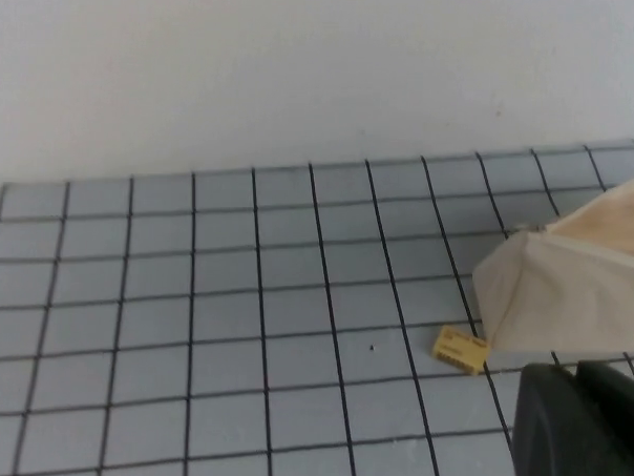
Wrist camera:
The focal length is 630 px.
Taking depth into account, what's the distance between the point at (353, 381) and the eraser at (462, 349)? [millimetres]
79 millimetres
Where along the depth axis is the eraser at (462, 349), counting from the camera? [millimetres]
439 millimetres
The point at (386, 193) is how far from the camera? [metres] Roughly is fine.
0.55 metres
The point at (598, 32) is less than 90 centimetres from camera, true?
yes
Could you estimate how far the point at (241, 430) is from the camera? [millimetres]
407 millimetres
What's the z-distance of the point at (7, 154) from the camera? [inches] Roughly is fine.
20 inches
